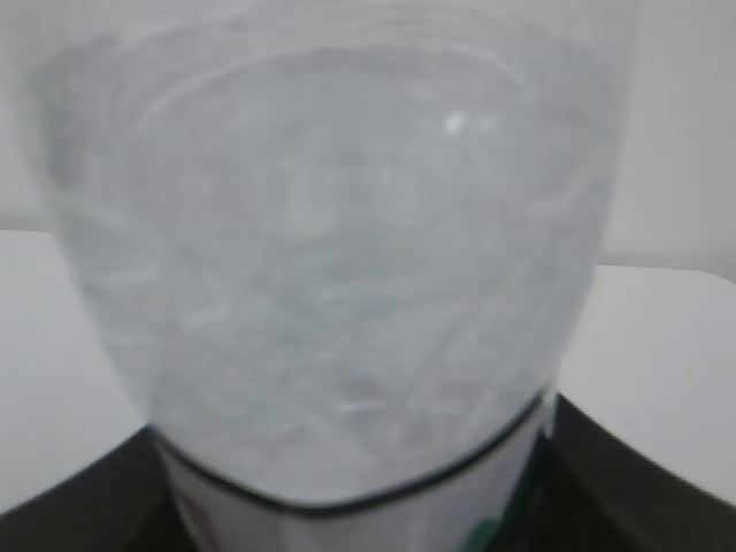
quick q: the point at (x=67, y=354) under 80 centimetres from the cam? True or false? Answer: True.
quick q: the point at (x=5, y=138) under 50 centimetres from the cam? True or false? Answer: True.
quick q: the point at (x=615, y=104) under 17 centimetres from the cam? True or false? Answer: False.
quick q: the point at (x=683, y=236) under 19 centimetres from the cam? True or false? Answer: False.
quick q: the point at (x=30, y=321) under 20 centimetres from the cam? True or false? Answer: False.
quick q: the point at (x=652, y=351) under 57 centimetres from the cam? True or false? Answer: True.
